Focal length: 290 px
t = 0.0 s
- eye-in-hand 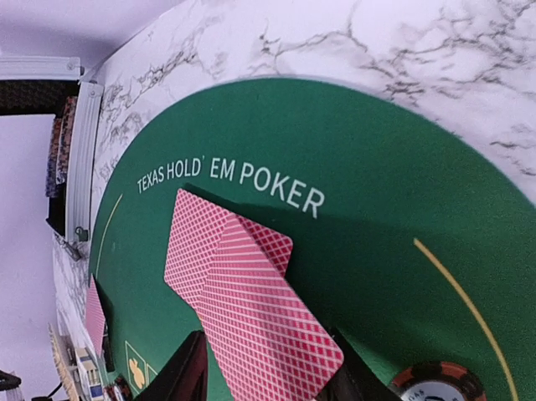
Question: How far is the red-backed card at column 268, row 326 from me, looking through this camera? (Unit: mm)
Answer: 95 mm.

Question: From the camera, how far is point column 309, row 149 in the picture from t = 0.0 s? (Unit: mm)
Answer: 116 mm.

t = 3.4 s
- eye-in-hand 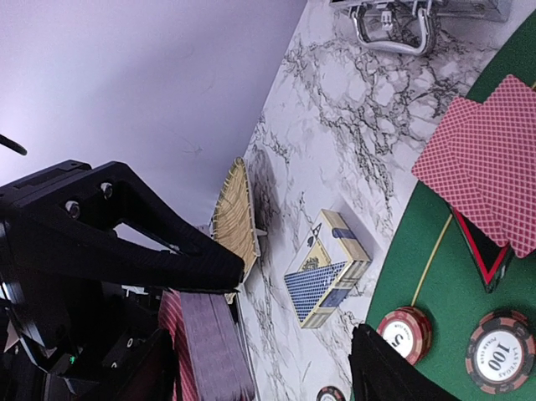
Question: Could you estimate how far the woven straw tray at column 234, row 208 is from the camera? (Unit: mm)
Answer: 465 mm.

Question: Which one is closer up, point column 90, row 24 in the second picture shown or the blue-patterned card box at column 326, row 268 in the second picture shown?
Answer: The blue-patterned card box at column 326, row 268 in the second picture shown.

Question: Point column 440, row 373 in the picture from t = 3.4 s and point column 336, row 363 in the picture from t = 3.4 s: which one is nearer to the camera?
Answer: Point column 440, row 373 in the picture from t = 3.4 s.

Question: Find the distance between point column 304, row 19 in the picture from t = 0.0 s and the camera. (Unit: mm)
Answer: 123 mm.

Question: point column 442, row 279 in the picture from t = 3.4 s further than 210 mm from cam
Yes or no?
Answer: No.

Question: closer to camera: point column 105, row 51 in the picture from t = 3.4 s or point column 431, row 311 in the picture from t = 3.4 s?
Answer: Point column 431, row 311 in the picture from t = 3.4 s.

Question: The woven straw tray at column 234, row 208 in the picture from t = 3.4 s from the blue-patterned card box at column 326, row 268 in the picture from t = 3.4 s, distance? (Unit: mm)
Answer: 260 mm.

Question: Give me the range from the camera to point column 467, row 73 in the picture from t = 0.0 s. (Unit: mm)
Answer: 76 mm.

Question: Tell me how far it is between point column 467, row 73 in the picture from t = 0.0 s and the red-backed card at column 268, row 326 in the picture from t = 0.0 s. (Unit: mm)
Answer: 114 mm.

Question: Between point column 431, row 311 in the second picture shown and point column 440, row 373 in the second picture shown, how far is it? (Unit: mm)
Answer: 40 mm.

